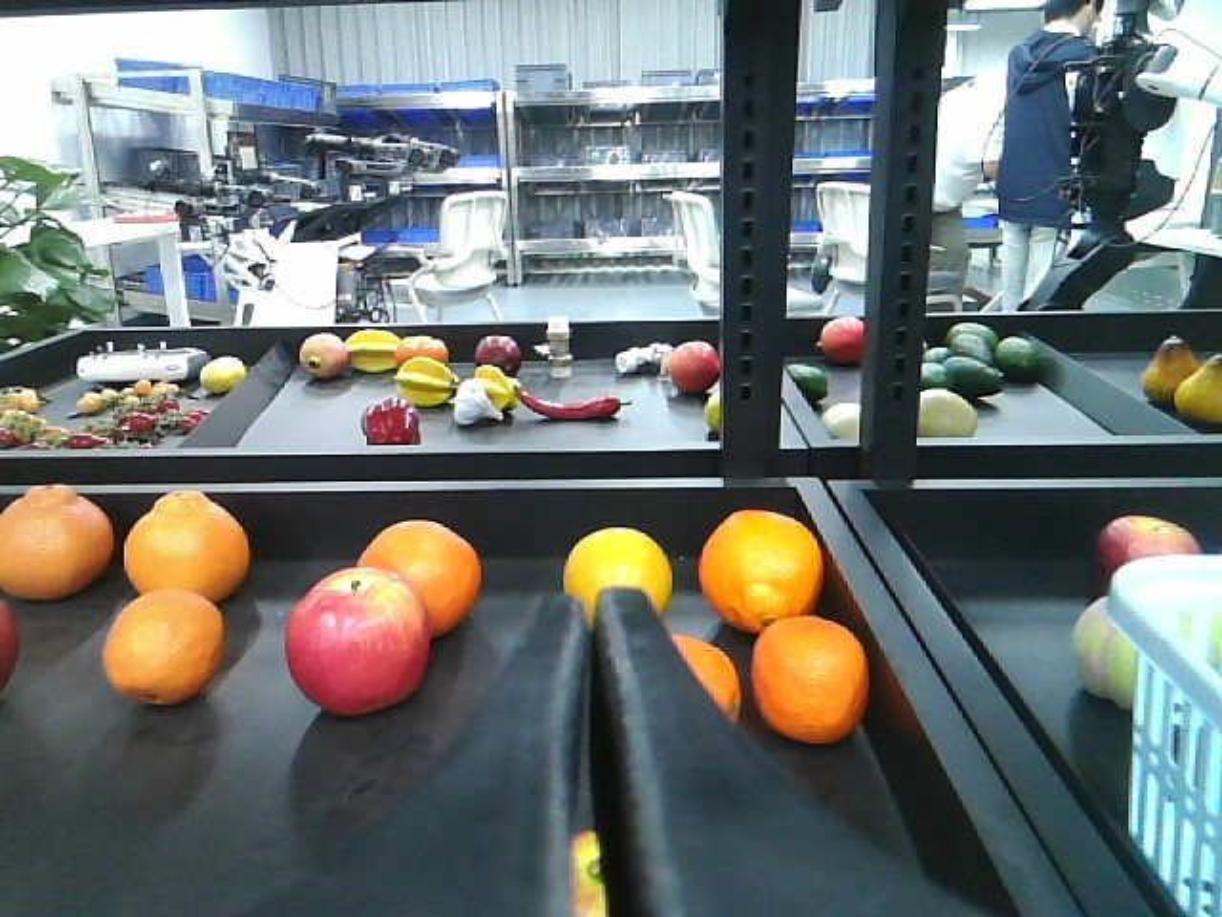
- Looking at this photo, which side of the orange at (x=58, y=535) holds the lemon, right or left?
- Right
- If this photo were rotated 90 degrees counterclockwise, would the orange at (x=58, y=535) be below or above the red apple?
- Below
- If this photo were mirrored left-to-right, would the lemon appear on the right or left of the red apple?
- Left
